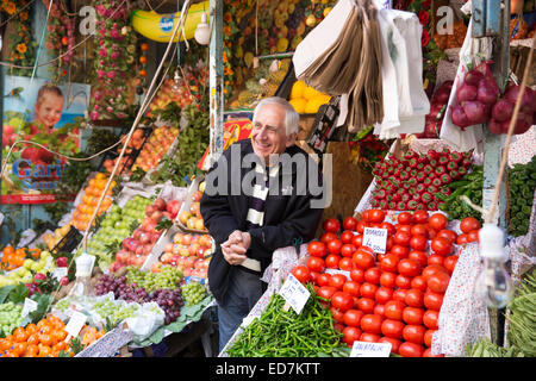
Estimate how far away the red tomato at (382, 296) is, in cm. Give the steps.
Edges: (374, 295), (392, 295)
Real span ~ 8.8 cm
Apparent span = 392 - 374 = 18 px
Focal length ~ 460 px
Distance from the camera = focal length * real span / apparent span = 460 * 8.8 / 18 = 224.9 cm
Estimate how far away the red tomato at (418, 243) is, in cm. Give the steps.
Edges: (409, 243), (427, 243)
Real span ~ 9.4 cm
Apparent span = 427 - 409 = 18 px
Distance from the camera = focal length * real span / apparent span = 460 * 9.4 / 18 = 240.2 cm
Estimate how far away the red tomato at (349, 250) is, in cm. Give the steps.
Edges: (340, 250), (356, 250)
Real span ~ 8.9 cm
Apparent span = 356 - 340 = 16 px
Distance from the camera = focal length * real span / apparent span = 460 * 8.9 / 16 = 255.9 cm
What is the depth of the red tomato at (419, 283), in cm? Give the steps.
Edges: (410, 283), (426, 283)
Real span ~ 7.5 cm
Apparent span = 426 - 410 = 16 px
Distance from the camera = focal length * real span / apparent span = 460 * 7.5 / 16 = 215.6 cm
